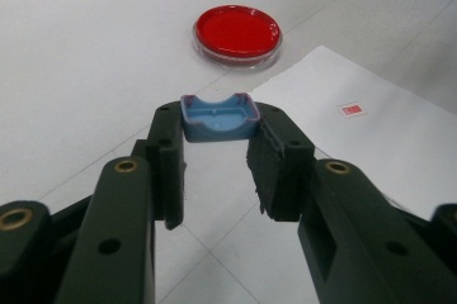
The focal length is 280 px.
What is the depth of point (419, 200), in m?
0.172
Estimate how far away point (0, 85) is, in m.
0.216
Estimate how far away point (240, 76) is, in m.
0.232
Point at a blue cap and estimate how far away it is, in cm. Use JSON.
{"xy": [218, 117], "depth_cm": 8.6}
